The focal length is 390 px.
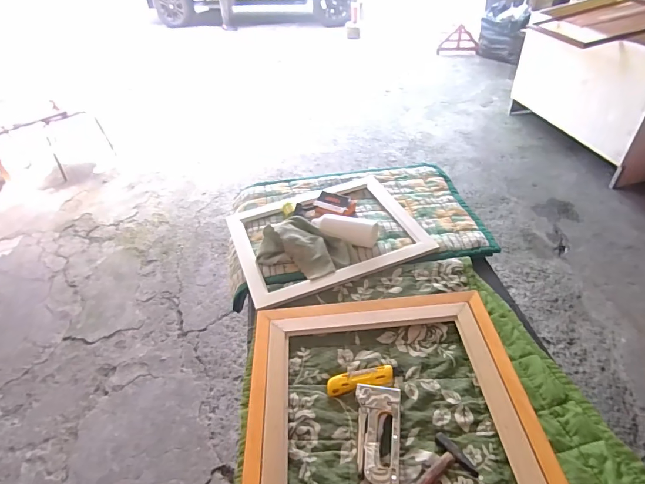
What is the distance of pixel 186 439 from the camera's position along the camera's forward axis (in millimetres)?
1486

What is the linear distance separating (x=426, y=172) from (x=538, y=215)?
4.785ft

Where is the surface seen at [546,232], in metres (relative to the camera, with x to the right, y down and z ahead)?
(1.298, -0.053, 2.253)

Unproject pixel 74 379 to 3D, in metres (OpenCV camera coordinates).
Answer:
(-1.114, 0.616, 1.746)

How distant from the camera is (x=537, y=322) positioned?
1780mm

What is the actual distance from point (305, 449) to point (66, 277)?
2.157m

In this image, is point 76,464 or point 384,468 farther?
point 76,464

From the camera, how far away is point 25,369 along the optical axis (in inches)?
71.95

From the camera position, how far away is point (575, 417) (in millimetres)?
676

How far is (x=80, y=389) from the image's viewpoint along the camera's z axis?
5.577ft

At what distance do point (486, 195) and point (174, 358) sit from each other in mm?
2093

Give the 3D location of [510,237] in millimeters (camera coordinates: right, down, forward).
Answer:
(1094, -26, 2267)

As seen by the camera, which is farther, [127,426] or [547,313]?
[547,313]

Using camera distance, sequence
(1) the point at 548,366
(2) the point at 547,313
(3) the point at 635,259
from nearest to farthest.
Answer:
1. (1) the point at 548,366
2. (2) the point at 547,313
3. (3) the point at 635,259

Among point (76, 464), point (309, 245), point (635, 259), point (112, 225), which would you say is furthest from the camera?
point (112, 225)

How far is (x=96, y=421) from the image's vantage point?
1.583 metres

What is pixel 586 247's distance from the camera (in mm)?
2125

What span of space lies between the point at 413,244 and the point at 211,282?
1.412m

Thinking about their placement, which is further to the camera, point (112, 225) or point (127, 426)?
point (112, 225)

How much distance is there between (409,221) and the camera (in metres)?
1.089

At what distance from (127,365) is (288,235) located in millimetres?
1241

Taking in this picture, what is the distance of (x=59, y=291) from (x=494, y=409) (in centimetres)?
229.4

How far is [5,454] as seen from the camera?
150.9cm
